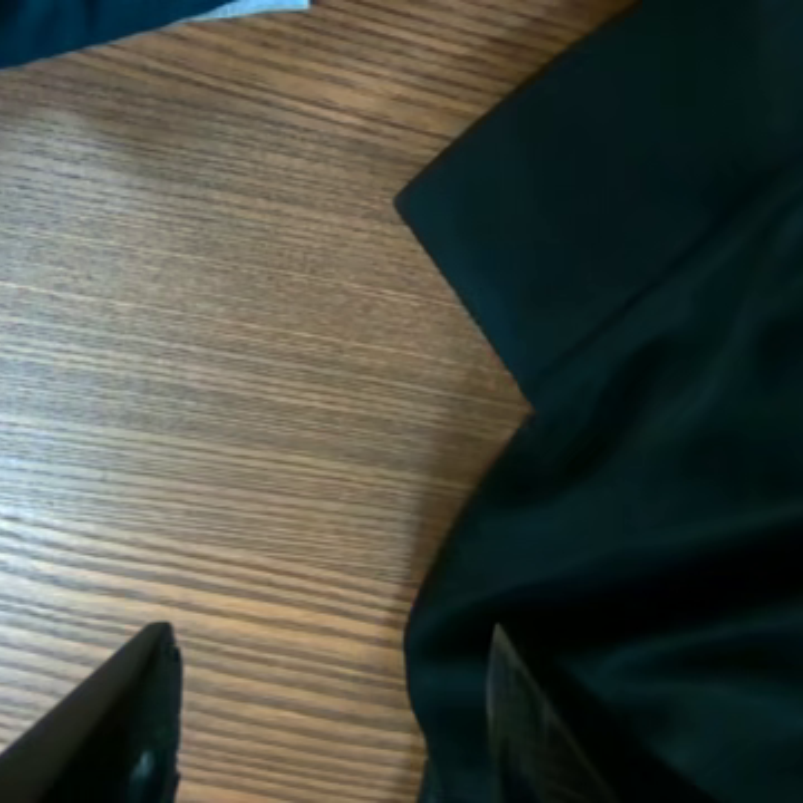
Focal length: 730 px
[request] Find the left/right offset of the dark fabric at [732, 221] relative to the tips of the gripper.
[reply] Around 4.0 inches right.
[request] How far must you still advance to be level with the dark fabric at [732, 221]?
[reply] Something like 4.6 inches.
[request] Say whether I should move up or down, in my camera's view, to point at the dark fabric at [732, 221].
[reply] It has to go up to point at the dark fabric at [732, 221].
